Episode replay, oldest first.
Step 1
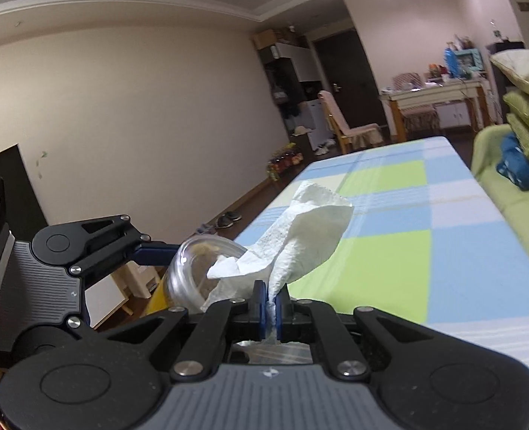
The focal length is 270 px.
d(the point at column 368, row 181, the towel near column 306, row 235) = 45 cm.
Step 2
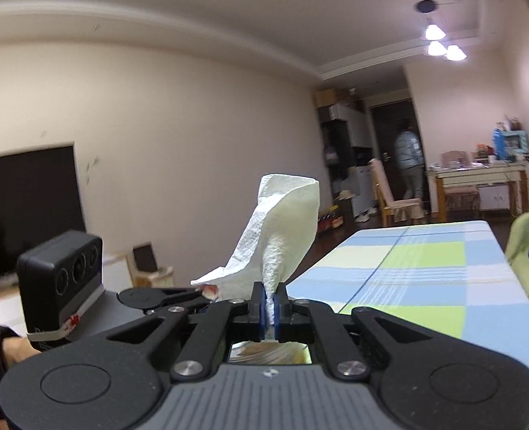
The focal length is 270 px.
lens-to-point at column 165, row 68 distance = 248 cm.
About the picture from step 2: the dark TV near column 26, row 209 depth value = 132 cm.
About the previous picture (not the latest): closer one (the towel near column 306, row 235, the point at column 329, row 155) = The towel near column 306, row 235.
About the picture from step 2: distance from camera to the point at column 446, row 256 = 47 cm.
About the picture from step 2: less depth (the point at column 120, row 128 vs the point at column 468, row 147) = The point at column 120, row 128.
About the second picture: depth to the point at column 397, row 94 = 498 cm.
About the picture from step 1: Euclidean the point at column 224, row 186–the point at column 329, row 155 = 178 cm.
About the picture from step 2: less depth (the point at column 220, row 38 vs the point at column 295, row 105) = The point at column 220, row 38.
